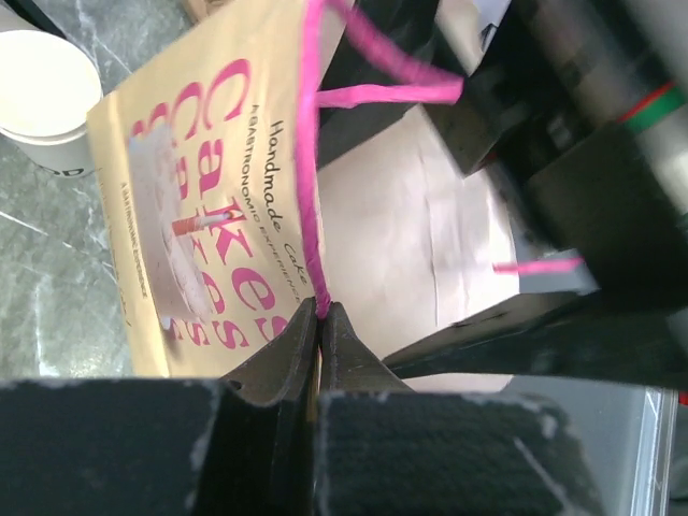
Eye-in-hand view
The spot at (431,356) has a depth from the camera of 15 centimetres.
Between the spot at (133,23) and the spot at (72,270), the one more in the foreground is the spot at (72,270).
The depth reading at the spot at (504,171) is 16 centimetres.
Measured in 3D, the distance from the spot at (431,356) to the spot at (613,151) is 9 centimetres.
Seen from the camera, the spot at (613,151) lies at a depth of 9 centimetres.
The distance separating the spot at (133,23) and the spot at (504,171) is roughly 51 centimetres.
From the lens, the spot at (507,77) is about 13 centimetres away.
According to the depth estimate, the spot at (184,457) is 3 centimetres from the camera.
